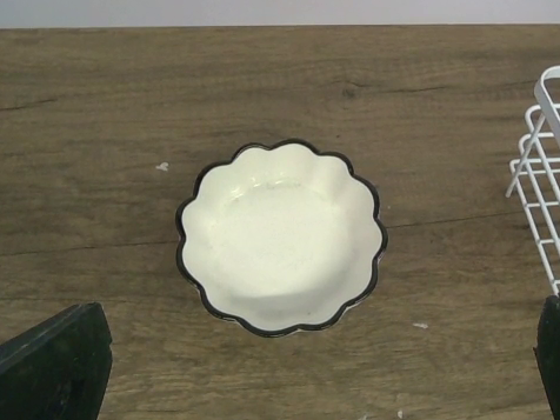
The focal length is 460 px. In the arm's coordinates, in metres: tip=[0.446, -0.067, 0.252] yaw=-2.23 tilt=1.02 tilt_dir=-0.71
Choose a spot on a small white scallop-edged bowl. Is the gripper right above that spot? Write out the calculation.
Small white scallop-edged bowl: pixel (285, 239)
Where the gripper would land: (294, 418)
Offset right in the picture ≈ -0.010 m
Offset up in the picture ≈ 0.116 m
Picture right, in the arm's axes = (cos(yaw), sin(yaw)) = (cos(-2.23), sin(-2.23)) = (-0.612, -0.790)
Picture up, in the arm's axes = (-sin(yaw), cos(yaw)) = (0.790, -0.612)
Move = offset right * picture right + offset up * picture up = -0.010 * (-0.612, -0.790) + 0.116 * (0.790, -0.612) = (0.098, -0.063) m
New position = tip + move = (0.446, -0.067) + (0.098, -0.063) = (0.544, -0.130) m
Length of the move = sqrt(0.098^2 + (-0.063)^2) = 0.117 m
Lined up (within 0.02 m)? 0.117 >= 0.02, so no
